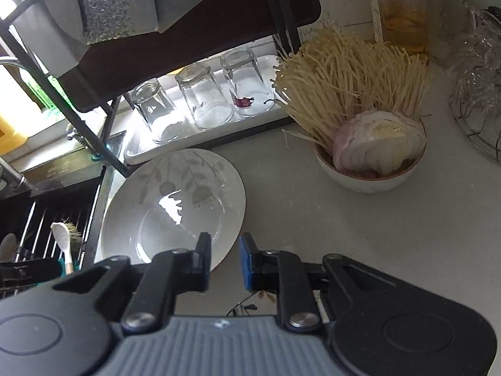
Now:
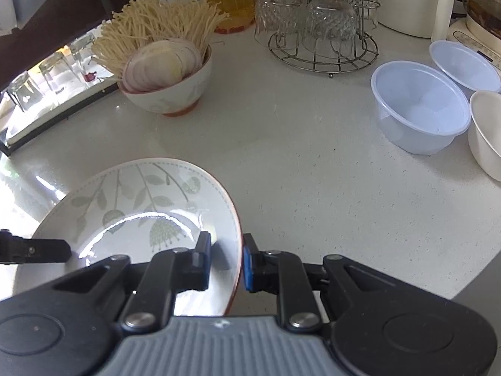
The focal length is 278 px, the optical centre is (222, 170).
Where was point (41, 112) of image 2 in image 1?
[171, 128]
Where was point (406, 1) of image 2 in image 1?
out of view
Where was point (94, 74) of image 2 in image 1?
[251, 100]
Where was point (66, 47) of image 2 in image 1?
[214, 60]
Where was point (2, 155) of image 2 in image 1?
[115, 172]
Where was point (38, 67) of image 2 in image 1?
[175, 79]
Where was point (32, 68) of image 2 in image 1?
[165, 76]
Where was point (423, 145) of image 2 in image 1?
out of view
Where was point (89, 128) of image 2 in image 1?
[247, 174]
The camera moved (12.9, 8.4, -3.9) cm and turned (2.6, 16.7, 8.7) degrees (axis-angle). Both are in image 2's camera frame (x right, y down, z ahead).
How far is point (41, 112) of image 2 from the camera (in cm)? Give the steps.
Same point in image 1: (171, 128)
Lens distortion: too large to triangulate
Estimated depth: about 42.9 cm
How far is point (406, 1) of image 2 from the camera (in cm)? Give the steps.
Same point in image 1: out of view, so can't triangulate
Estimated depth: about 31.6 cm
